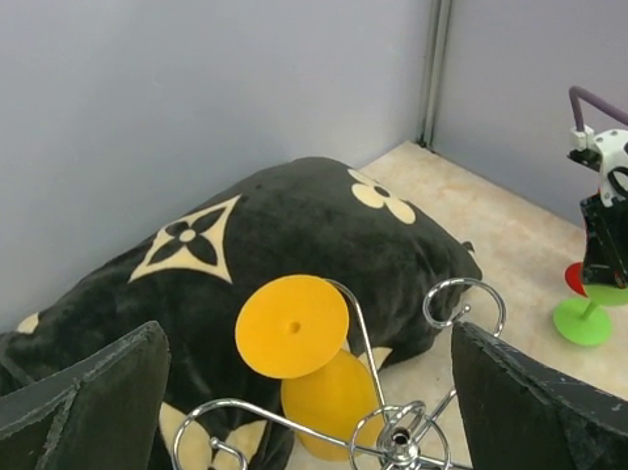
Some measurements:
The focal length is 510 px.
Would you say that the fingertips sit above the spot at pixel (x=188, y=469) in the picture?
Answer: Yep
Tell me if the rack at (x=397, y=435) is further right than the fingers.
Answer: Yep
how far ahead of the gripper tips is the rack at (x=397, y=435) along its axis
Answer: 3.1 centimeters
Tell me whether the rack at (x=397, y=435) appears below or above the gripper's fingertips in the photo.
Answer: Below
